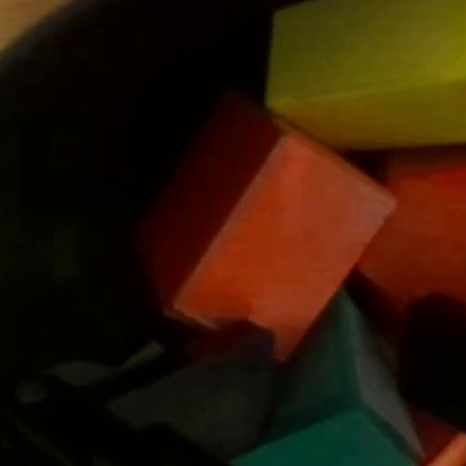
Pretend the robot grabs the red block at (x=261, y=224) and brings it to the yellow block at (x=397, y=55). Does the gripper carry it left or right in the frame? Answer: right
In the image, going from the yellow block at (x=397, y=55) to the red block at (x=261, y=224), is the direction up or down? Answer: down
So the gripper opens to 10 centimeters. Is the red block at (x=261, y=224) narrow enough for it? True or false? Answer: true
